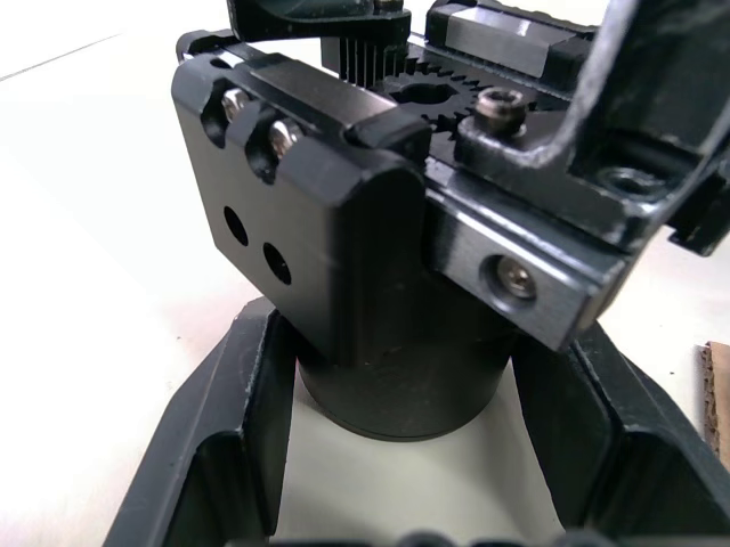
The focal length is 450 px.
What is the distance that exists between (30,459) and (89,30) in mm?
260

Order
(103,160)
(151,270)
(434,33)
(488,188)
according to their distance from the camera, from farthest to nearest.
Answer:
1. (103,160)
2. (151,270)
3. (434,33)
4. (488,188)

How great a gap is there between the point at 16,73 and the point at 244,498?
0.825ft

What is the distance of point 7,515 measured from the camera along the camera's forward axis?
0.079 metres

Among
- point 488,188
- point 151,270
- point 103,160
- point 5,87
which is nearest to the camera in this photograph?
point 488,188

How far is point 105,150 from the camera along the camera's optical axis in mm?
163

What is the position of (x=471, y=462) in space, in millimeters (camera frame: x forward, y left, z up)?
(87, -20, -37)

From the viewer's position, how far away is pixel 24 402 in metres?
0.094

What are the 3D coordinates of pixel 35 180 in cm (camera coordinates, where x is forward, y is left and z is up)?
(15.0, 11.2, 3.1)

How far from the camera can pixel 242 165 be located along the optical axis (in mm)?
53

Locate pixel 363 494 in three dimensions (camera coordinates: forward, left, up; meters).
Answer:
(0.083, 0.001, -0.041)

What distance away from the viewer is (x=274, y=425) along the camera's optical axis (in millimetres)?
67

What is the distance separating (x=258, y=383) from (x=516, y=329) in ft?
0.128

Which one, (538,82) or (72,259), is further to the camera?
(72,259)

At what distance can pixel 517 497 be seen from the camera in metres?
0.083

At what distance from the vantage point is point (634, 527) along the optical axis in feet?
0.189

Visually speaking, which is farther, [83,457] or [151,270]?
[151,270]

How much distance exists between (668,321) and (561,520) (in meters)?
0.069

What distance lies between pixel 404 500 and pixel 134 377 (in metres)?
0.063

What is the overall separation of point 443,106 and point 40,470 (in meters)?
0.097

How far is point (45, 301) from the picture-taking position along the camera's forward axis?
0.113 meters

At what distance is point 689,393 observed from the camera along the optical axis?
98mm

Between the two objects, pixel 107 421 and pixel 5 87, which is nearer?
pixel 107 421
